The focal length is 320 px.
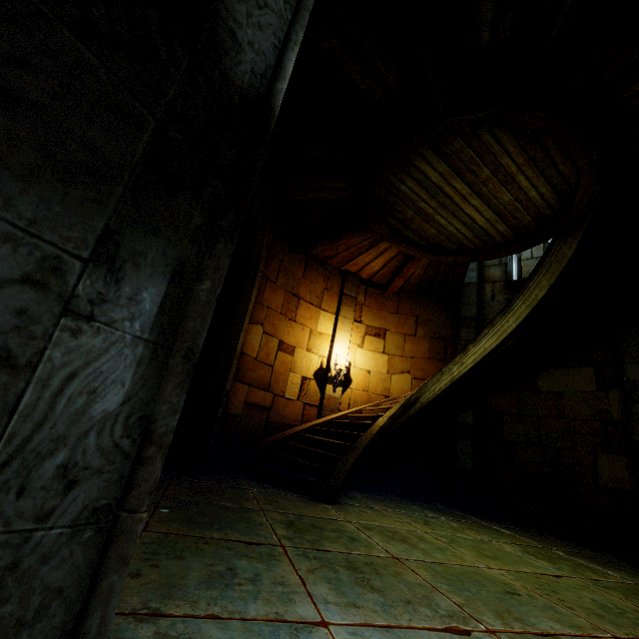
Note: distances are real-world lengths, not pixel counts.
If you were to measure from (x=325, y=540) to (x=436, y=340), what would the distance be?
23.7 feet

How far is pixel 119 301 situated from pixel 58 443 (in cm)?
28

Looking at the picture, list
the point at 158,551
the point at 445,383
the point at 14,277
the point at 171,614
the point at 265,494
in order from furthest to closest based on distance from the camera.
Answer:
1. the point at 445,383
2. the point at 265,494
3. the point at 158,551
4. the point at 171,614
5. the point at 14,277

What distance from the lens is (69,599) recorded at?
0.59 m

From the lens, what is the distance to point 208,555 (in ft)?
7.45

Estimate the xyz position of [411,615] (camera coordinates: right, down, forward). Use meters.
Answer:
(0.58, 1.86, 2.00)

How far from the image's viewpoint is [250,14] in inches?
40.4

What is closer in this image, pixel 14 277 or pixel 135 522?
pixel 14 277

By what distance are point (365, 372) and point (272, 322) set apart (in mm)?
3116

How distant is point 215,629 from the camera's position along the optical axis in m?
1.50

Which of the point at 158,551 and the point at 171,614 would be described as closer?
the point at 171,614

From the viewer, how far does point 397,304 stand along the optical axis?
9844mm

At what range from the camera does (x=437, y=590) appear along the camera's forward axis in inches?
97.1

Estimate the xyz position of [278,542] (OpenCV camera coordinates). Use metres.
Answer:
(-0.36, 1.96, 2.81)

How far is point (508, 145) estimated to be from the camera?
4.71 metres

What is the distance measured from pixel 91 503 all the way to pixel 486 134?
578 centimetres

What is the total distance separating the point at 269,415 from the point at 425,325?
207 inches

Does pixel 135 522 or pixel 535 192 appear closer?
pixel 135 522

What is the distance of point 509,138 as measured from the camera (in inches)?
181

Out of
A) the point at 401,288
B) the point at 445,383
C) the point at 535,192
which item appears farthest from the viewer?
the point at 401,288

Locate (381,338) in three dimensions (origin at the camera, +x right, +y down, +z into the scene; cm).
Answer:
(184, 57, 942)

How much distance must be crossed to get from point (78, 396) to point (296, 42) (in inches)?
53.8

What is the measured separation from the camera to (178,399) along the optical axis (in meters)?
0.75
